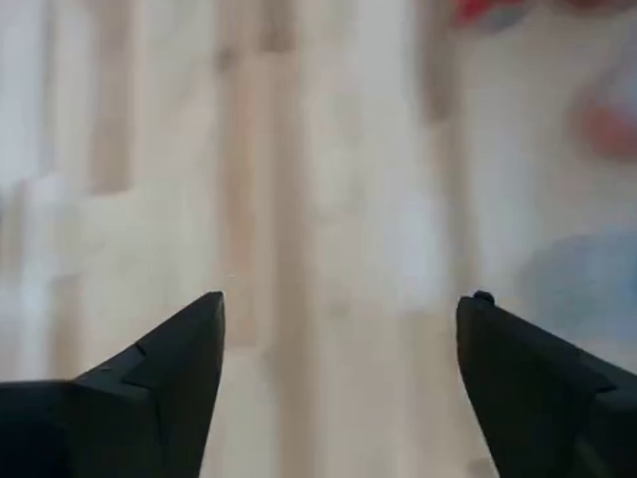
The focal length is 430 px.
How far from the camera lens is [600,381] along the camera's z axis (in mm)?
66

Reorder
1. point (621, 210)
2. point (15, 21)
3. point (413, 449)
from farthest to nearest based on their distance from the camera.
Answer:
1. point (15, 21)
2. point (413, 449)
3. point (621, 210)

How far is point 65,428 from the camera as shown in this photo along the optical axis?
0.04 meters

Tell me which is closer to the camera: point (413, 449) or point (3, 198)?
point (413, 449)

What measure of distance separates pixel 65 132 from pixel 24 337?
0.20 m

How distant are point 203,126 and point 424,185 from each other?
0.20m

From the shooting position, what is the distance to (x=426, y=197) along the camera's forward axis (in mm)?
347

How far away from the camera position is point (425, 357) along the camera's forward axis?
0.33 meters

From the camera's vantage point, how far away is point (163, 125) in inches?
15.75

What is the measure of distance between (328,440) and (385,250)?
0.16 meters

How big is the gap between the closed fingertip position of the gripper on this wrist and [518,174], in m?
0.23

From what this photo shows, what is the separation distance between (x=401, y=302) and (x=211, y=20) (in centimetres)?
31.7

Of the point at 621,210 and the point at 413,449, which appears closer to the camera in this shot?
the point at 621,210

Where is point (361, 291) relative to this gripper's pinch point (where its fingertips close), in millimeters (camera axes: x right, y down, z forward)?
(27, 23, 236)

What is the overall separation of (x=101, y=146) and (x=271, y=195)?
0.600 feet

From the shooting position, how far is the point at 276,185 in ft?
1.22

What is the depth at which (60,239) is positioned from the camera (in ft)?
1.32

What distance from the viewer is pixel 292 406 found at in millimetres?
341

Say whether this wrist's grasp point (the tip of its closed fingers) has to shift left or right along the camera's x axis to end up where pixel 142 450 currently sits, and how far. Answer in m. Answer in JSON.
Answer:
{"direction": "left", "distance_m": 0.032}

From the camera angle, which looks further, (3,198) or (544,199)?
(3,198)

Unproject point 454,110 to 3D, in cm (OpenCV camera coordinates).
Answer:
(9.6, -9.1, 30.7)

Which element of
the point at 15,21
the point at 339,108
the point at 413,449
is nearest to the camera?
the point at 413,449

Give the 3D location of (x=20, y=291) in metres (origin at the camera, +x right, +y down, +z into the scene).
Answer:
(-0.290, 0.051, 0.402)

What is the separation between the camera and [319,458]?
33.2 cm

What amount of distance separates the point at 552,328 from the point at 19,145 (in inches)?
19.93

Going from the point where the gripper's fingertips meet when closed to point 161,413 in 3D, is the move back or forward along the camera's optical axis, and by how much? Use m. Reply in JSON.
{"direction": "back", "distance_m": 0.045}

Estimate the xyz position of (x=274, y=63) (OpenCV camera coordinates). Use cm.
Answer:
(-4.1, -16.0, 38.8)
